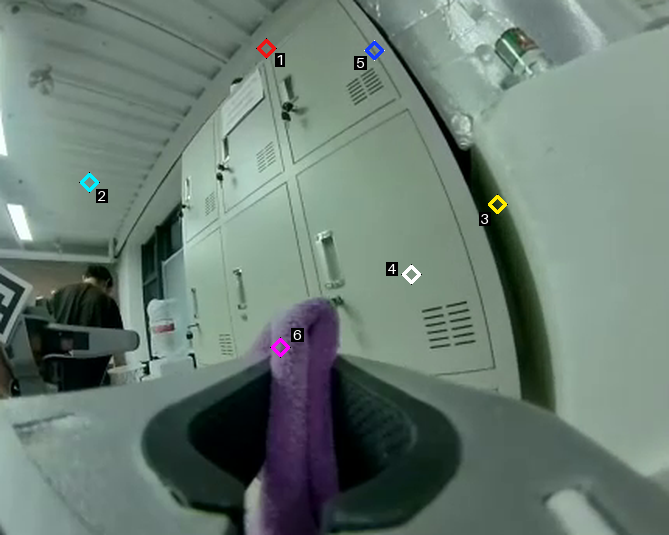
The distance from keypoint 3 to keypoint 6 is 37.6 cm.
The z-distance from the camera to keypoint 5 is 36.4 cm.
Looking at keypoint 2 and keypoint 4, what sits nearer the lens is keypoint 4.
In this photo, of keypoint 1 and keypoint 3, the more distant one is keypoint 1.
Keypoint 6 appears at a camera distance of 9.3 cm.
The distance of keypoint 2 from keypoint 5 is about 363.9 cm.
